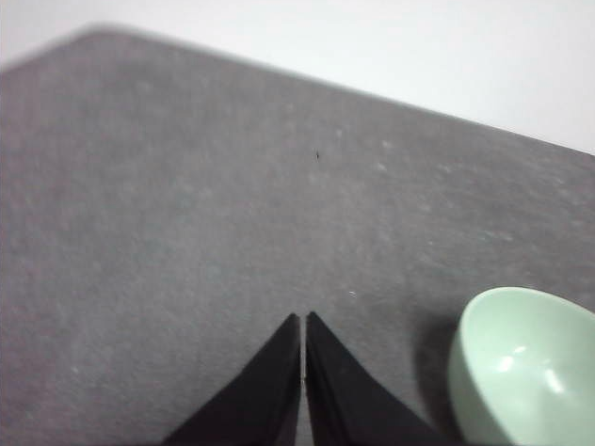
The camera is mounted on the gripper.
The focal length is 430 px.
> How far from the camera would you say the green bowl near (x=526, y=370) is (inches)? Round it.
11
> The point at (x=475, y=293) or the point at (x=47, y=68): which one is nearer the camera?
point at (x=475, y=293)
> Say the depth of the point at (x=555, y=144). Answer in inches. Round it.
29
> camera to the point at (x=253, y=120) distance pls
Answer in inches. Round it.
20
> Between the point at (x=252, y=106) and the point at (x=261, y=286), which is at greater depth?
point at (x=252, y=106)
> Now find how far the point at (x=555, y=144) is from the green bowl near (x=526, y=370). Answer in inches. Round it.
24
> Please tell me the depth of the point at (x=443, y=407) as seen from the camera. Answer in inches. Round it.
10
